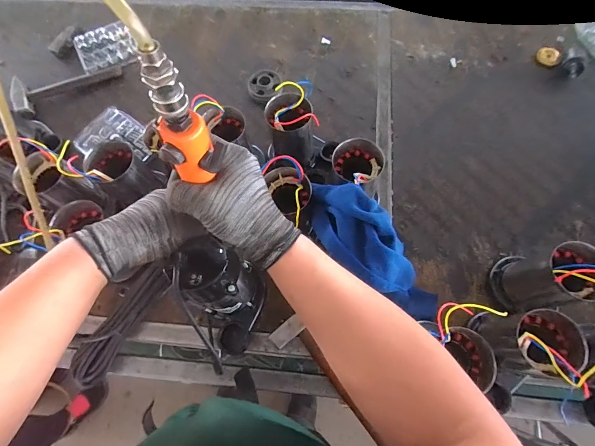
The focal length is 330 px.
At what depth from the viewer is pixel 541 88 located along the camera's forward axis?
0.829 metres

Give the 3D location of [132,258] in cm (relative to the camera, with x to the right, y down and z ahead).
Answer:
(-17.1, 3.7, 33.9)

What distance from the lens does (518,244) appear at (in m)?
0.688

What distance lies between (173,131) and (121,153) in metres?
0.478

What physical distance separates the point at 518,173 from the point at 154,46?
81.7 cm

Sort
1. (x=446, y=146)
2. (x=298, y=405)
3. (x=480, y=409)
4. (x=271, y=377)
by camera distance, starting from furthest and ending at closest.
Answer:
(x=298, y=405) → (x=446, y=146) → (x=271, y=377) → (x=480, y=409)

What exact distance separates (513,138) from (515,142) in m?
0.012

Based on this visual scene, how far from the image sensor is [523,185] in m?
0.737

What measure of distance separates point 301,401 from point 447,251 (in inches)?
37.43

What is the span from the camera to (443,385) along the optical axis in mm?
264

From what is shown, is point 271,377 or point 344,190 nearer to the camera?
point 344,190

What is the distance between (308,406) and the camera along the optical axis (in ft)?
4.214

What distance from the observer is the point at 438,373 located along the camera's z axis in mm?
269

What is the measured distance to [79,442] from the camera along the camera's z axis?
123.7 cm

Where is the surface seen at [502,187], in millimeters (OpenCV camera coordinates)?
(465, -80, 741)

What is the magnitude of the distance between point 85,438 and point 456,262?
1473mm

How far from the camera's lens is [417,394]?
0.261 meters

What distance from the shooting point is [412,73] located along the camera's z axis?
853 millimetres

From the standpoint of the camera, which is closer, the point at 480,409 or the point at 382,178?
the point at 480,409

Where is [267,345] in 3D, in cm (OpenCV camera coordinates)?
(-5.9, 23.9, 63.5)

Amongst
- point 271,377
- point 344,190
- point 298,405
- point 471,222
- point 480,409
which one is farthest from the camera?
point 298,405

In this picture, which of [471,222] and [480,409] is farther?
[471,222]

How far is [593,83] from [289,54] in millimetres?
768
